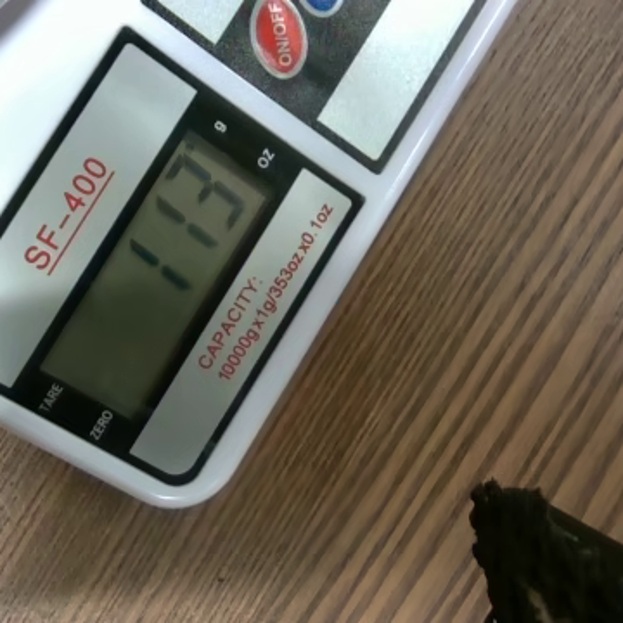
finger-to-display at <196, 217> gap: 0.053m
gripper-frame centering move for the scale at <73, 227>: left: 0.027m and up: 0.042m
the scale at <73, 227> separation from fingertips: 0.056m
